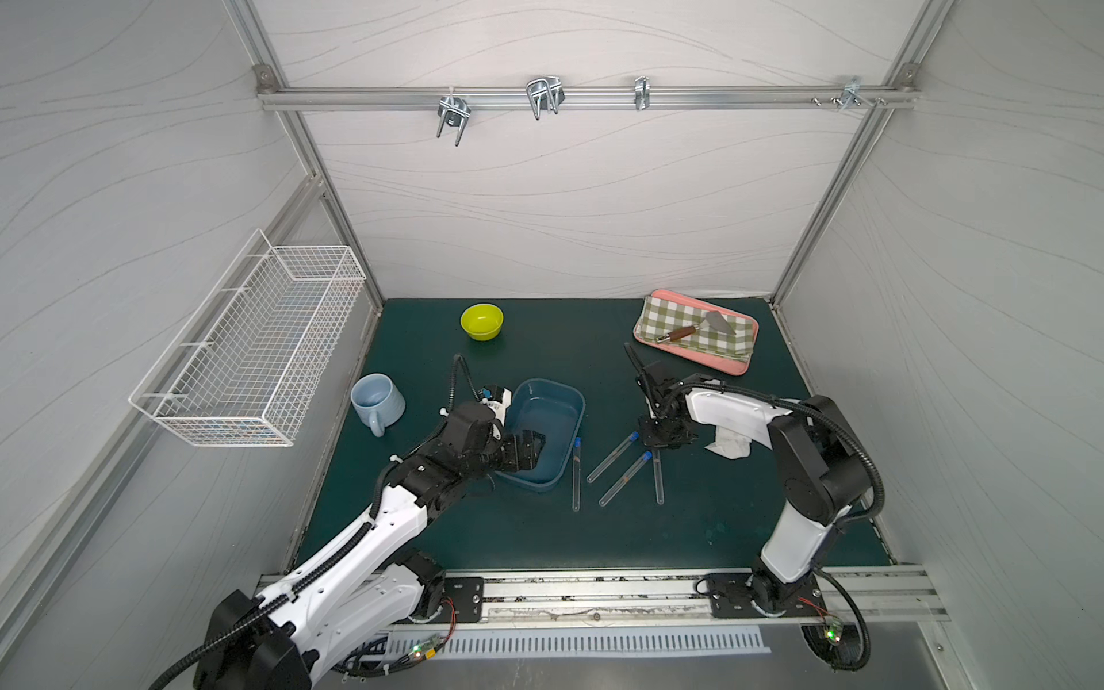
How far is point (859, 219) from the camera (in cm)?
94.4
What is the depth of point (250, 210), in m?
0.763
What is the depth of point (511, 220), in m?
1.092
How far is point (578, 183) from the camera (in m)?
0.991
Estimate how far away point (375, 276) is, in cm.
119.8
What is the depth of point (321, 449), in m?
0.984
